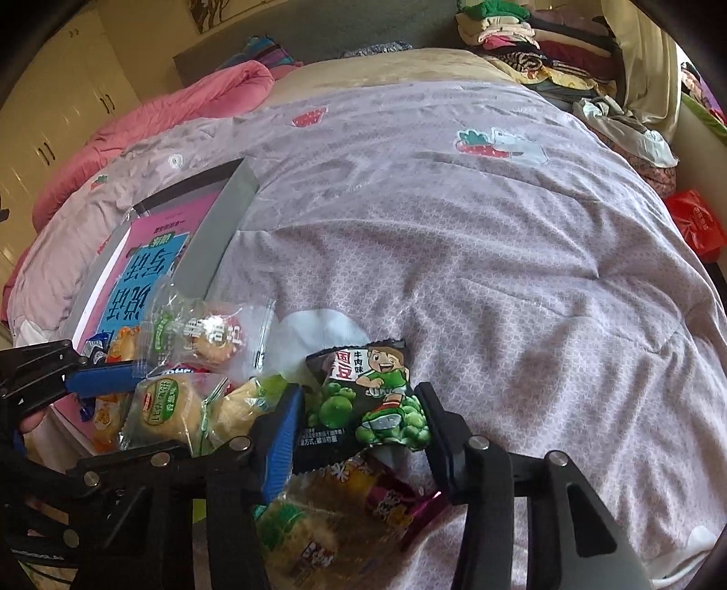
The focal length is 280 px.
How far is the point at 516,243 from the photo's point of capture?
14.4cm

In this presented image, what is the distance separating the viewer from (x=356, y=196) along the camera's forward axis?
0.634 ft

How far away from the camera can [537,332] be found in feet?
0.401

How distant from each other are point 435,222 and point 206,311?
0.139 metres

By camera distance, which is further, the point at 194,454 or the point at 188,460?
the point at 194,454

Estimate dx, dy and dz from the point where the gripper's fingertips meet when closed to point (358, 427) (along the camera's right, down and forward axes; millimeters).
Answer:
(-2, 2, -37)

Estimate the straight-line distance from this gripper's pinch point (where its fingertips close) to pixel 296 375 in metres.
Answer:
0.035

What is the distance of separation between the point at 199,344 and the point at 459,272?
0.470ft

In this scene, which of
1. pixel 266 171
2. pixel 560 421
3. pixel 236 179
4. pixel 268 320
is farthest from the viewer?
pixel 266 171

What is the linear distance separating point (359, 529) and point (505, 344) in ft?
0.345

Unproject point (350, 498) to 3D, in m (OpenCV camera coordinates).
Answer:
(-0.004, 0.068, 0.089)

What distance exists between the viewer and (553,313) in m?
0.125

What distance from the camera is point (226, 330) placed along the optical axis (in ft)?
0.438

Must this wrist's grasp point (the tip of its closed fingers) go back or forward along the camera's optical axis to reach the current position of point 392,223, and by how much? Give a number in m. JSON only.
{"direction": "forward", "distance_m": 0.030}

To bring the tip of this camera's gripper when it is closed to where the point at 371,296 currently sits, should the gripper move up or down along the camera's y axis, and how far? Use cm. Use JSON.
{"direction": "up", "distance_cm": 4.8}

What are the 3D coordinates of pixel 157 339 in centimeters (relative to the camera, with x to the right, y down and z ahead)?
(-10.7, 1.2, 11.9)

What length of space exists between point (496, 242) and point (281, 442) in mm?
148

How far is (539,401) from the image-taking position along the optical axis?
0.100 meters

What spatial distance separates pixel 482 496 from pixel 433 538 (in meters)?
0.047

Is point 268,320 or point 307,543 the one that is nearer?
point 307,543

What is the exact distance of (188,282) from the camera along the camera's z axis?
174 mm

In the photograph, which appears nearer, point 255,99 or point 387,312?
point 387,312

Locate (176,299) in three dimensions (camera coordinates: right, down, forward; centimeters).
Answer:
(-9.7, -0.9, 12.4)

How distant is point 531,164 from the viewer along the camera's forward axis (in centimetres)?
17.9

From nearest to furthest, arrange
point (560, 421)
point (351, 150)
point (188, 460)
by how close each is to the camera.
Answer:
1. point (188, 460)
2. point (560, 421)
3. point (351, 150)

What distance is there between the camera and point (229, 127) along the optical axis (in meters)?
0.450

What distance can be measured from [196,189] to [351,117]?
0.732 ft
